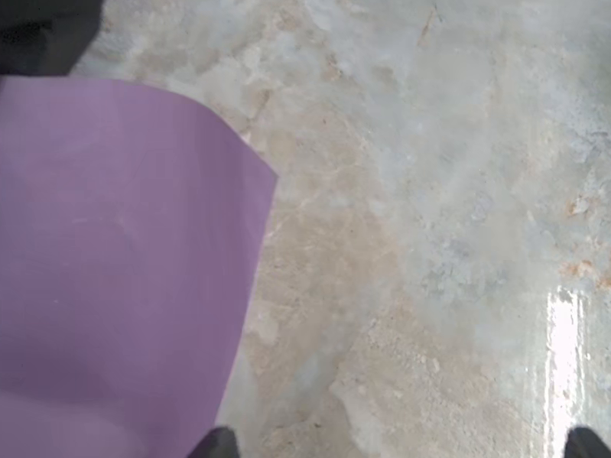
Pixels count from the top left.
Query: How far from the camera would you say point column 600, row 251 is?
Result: 22.4 centimeters, roughly.
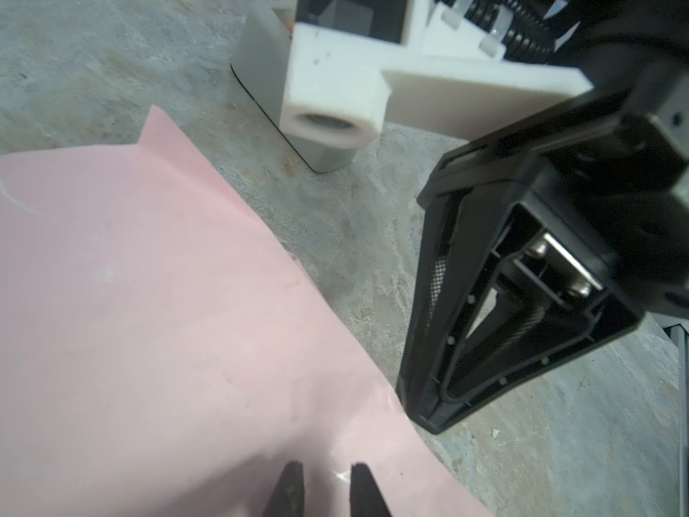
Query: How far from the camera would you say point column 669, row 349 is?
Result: 46.5 centimeters, roughly.
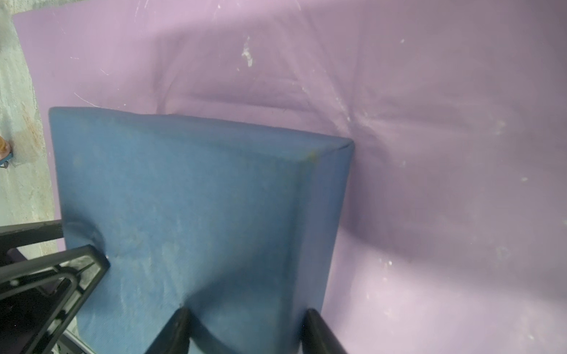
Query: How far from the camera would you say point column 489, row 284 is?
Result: 11.6 centimeters, roughly.
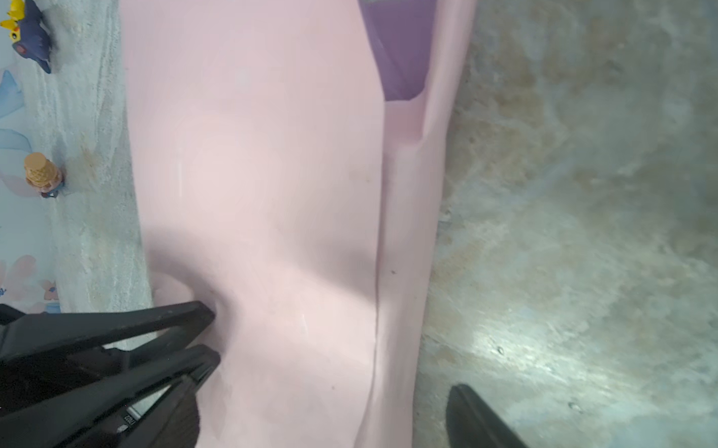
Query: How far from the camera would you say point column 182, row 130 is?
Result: 13.5 centimeters, roughly.
